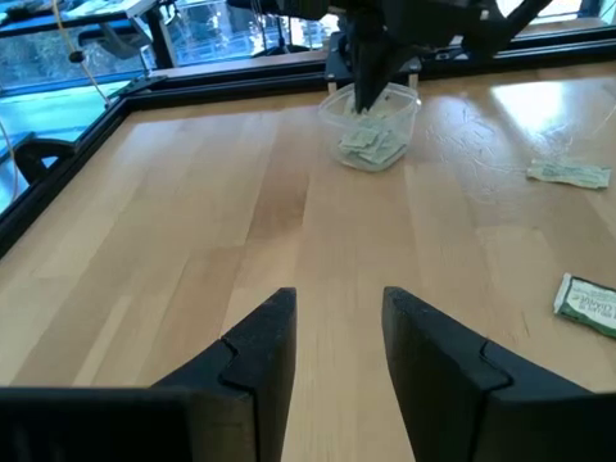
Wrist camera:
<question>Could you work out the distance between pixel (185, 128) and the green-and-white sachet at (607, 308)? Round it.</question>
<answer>51cm</answer>
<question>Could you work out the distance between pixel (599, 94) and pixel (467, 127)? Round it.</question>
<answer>16cm</answer>
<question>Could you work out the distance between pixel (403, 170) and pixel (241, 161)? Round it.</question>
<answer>18cm</answer>
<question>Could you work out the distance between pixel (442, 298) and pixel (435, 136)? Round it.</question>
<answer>23cm</answer>
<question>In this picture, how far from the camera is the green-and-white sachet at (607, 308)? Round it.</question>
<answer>26cm</answer>
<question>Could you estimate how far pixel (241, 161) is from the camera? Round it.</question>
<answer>48cm</answer>
